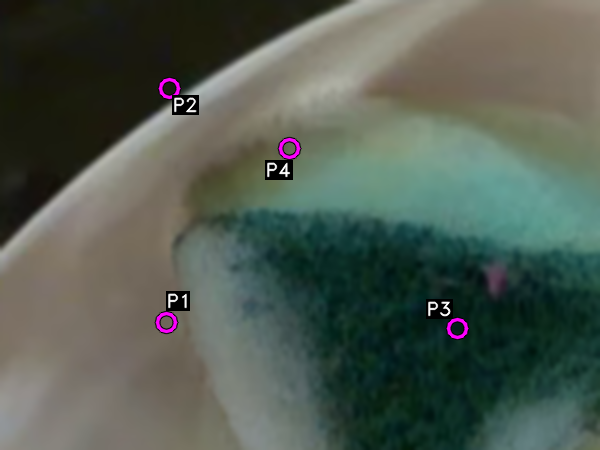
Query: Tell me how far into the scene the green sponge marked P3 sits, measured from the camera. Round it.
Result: ~9 centimeters
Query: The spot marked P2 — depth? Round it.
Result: ~11 centimeters
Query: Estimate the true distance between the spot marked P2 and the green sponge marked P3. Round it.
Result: ~4 centimeters
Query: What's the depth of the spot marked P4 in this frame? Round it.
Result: ~10 centimeters
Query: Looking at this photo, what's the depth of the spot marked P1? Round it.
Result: ~10 centimeters
